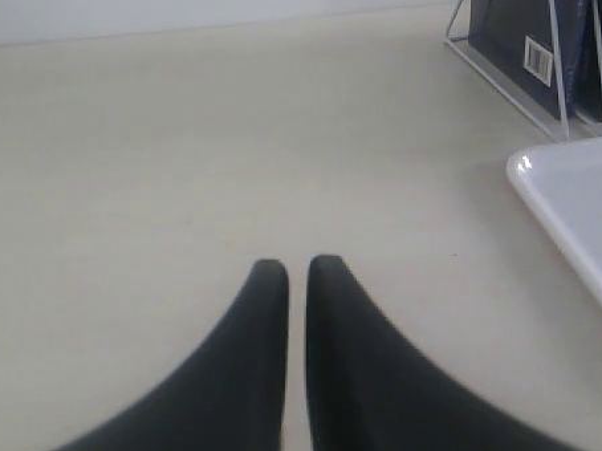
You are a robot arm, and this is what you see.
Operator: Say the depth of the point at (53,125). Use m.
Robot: 0.533 meters or so.
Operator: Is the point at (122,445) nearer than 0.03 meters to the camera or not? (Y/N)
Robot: N
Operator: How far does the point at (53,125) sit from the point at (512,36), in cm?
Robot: They're about 38.2 centimeters apart.
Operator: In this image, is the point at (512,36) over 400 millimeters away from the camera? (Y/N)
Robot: Y
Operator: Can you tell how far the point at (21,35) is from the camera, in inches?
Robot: Estimated at 25.8 inches.
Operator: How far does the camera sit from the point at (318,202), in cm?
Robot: 43.3 centimeters.
